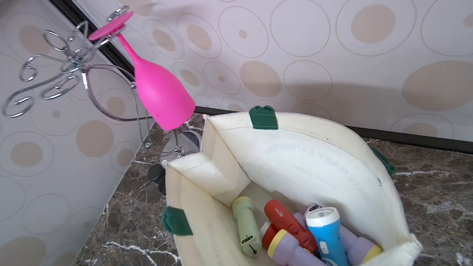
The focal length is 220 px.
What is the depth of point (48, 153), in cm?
57.4
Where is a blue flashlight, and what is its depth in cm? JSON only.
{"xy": [325, 235], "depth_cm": 31.9}
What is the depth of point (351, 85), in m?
0.433
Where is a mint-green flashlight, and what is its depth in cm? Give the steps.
Pixel: (245, 230)
Opposite edges: (239, 196), (254, 256)
Apparent size = √((254 - 239)² + (256 - 196)²) = 62 px
Actual size ≈ 12.1 cm
Depth = focal length × actual size / apparent size = 220 × 12.1 / 62 = 42.9 cm
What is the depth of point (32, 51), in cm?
51.1
